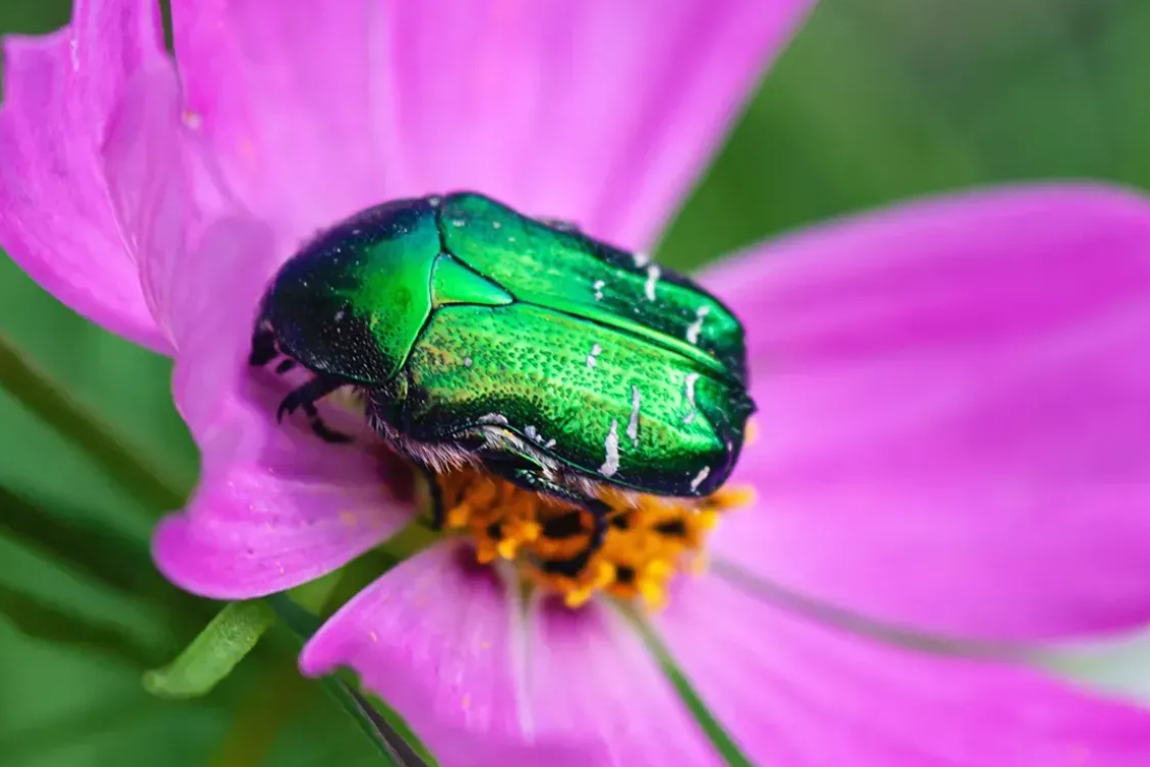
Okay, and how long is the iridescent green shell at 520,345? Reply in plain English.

At its longest, the iridescent green shell at 520,345 measures roughly 0.7 in.

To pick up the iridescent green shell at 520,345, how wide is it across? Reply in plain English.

To fit around the iridescent green shell at 520,345, the fingers should spread 0.4 in.

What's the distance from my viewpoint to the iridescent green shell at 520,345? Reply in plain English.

The image puts the iridescent green shell at 520,345 at a depth of 3.9 in.

